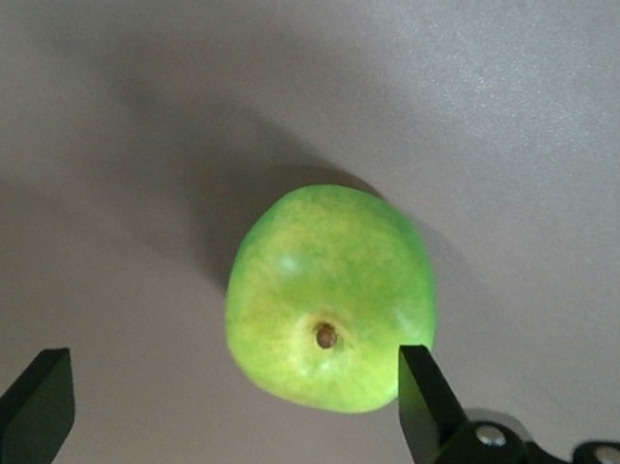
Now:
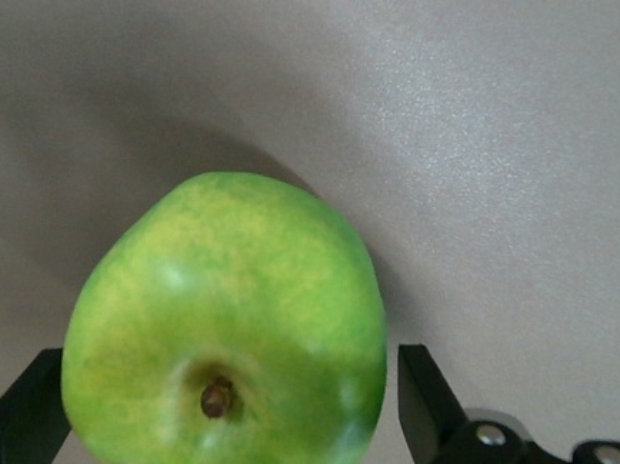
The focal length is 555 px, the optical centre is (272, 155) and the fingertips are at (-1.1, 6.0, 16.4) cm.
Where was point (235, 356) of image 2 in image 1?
[336, 310]
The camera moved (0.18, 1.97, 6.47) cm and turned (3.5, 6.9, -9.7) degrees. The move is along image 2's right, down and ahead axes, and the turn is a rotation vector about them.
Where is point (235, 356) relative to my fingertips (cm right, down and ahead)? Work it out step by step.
In image 1: (336, 310)
Lens distortion: small
Without the rotation = (336, 310) rotated by (-3.5, -6.9, 9.7) degrees = (239, 350)
Parallax in y = 350 - 356 = -6 px, too small to triangulate
Depth by eye: about 11.8 cm
Right of the camera = (x - centre x) * depth / focal length = (235 - 272) * 11.8 / 555 = -0.8 cm
Down from the camera = (y - centre y) * depth / focal length = (356 - 155) * 11.8 / 555 = 4.3 cm
Offset = (right, down, depth) - fingertips = (-0.8, 4.3, 11.8) - (-1.1, 6.0, 16.4) = (0.3, -1.7, -4.6) cm
Would closing now pinch that exact spot? no
